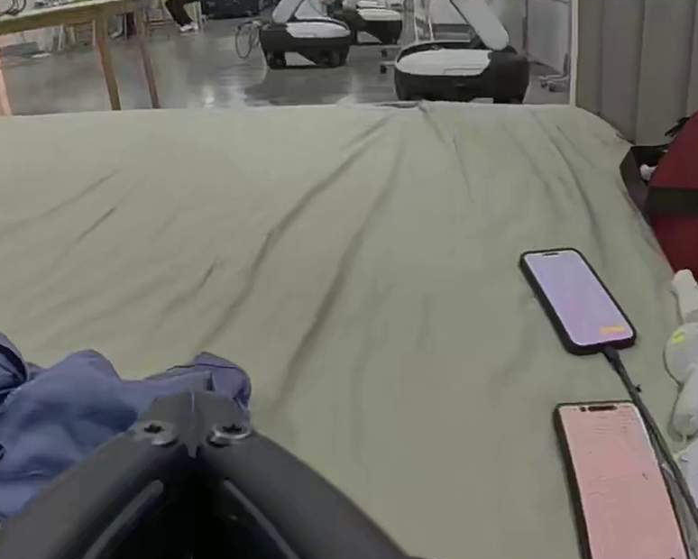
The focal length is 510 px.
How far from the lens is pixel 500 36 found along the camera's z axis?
2412mm

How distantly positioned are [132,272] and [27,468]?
0.960 feet

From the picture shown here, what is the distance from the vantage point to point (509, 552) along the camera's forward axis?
30.7cm

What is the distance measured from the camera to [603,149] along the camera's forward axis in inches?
34.34

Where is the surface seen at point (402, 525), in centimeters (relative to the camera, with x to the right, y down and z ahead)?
(4.4, 16.2, 32.4)

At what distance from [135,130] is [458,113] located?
72.9 centimetres

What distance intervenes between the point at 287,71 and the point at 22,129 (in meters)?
2.976

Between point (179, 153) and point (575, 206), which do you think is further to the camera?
point (179, 153)

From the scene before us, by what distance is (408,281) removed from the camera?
0.553 meters

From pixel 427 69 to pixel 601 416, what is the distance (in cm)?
232.6

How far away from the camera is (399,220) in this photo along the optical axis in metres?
0.670

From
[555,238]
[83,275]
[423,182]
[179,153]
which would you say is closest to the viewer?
[83,275]

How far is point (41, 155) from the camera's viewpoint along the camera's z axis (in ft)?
2.940

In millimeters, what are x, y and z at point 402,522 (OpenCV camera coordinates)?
(44, 161, 326)

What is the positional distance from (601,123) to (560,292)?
0.647 meters

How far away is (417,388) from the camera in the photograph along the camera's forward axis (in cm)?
42.8

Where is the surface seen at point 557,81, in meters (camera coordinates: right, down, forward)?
(1.448, -1.204, 3.112)

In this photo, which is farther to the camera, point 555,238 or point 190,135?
point 190,135

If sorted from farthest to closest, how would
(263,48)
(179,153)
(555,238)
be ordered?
(263,48)
(179,153)
(555,238)

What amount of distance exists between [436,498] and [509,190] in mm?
517

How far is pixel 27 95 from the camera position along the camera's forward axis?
371.2cm

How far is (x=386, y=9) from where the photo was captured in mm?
4624
